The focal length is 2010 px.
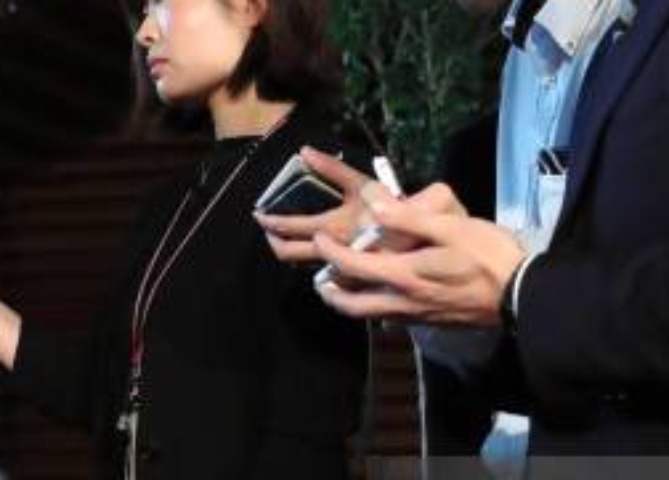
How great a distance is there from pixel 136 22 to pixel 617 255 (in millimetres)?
1341

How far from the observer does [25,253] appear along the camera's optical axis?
10.4m

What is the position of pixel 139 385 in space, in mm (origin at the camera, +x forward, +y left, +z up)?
(2370, 232, -173)

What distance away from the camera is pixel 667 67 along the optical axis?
54.1 inches

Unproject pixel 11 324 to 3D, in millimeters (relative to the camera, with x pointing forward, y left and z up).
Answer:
(2541, 412, -108)

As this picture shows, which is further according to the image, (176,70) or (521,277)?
(176,70)

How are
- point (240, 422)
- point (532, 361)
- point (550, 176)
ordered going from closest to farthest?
point (532, 361) → point (550, 176) → point (240, 422)

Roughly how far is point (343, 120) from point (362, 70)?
666 mm

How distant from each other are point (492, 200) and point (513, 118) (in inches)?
5.8

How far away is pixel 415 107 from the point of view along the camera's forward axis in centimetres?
648

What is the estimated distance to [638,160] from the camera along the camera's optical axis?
1.37 m

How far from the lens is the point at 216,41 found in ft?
8.12

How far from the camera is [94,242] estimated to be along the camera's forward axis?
10334 mm

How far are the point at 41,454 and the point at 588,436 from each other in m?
9.12

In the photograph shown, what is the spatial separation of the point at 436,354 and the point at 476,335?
0.11 m

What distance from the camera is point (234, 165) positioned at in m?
2.46

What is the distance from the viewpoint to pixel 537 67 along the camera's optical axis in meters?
2.16

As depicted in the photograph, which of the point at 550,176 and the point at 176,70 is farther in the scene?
the point at 176,70

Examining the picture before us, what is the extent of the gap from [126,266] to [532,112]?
64 cm

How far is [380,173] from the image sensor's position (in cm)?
160

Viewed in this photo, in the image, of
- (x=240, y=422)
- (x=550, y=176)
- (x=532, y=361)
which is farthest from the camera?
(x=240, y=422)

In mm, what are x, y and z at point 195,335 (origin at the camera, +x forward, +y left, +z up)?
(2373, 165, -113)

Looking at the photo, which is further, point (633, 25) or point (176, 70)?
point (176, 70)
